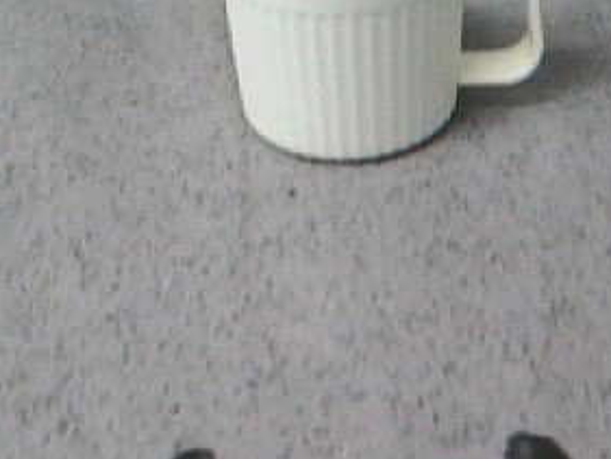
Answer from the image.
- What's the additional depth of point 5,138 compared with point 394,231? In meters, please.
- Point 5,138 is 0.053 meters farther back.
- Guess how far point 231,294 is from the lens. In meters, please.
- It's roughly 0.306 meters from the lens.
- What is the direct line distance between point 125,388 and point 231,294? In meters, please.
- I get 0.043 meters.
- distance camera point 125,388
In meters, please.
- Roughly 0.280 meters from the viewpoint.
- Measured from the camera, is point 514,116 farther than point 283,268?
- Yes.
- camera to point 79,355 distance pls
In meters, please.
- It's 0.292 meters away.
